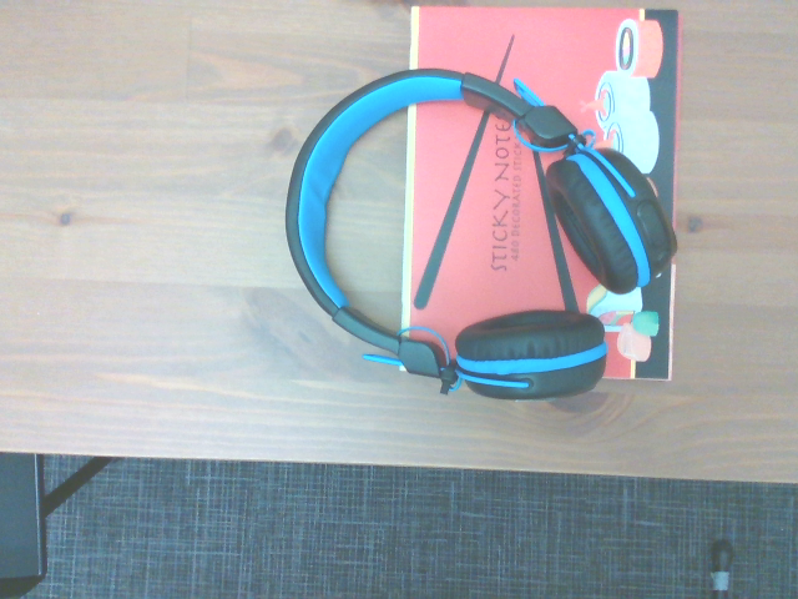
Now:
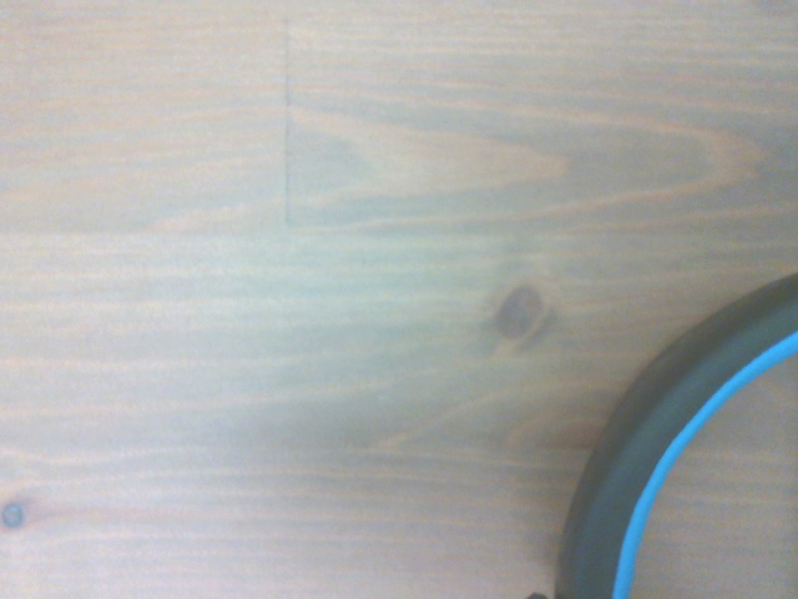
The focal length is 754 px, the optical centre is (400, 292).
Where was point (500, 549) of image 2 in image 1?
[270, 240]
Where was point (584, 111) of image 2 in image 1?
[311, 57]
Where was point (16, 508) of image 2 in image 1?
[67, 216]
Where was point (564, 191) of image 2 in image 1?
[302, 90]
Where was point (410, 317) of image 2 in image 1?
[236, 140]
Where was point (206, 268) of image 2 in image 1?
[152, 117]
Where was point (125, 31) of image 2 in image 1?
[124, 18]
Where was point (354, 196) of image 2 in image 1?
[215, 89]
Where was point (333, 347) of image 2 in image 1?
[203, 152]
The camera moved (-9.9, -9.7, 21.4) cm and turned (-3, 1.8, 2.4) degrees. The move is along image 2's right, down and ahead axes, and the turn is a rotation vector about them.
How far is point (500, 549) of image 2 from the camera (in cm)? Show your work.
In image 1: (270, 240)
Lens distortion: small
Without the rotation = (270, 240) rotated by (3, -1.8, -2.4) degrees = (242, 206)
Disparity in y = 206 - 549 = -343 px
Pixels from centre = 206 - 292 = -86 px
Depth = (focal length * move down - pixels from centre * move ahead) / disparity = (754 * (-9.7) - (-86) * 21.4) / (-343) = (-7313.8 - (-1840.4)) / (-343) = -5473.4 / (-343) = 16.0 cm
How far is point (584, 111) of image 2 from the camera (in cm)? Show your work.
In image 1: (311, 57)
Lens distortion: small
Without the rotation = (311, 57) rotated by (3, -1.8, -2.4) degrees = (274, 16)
Disparity in x = 274 - 584 = -310 px
Pixels from centre = 274 - 400 = -126 px
Depth = (focal length * move right - pixels from centre * move ahead) / disparity = (754 * (-9.9) - (-126) * 21.4) / (-310) = (-7464.6 - (-2696.4)) / (-310) = -4768.2 / (-310) = 15.4 cm
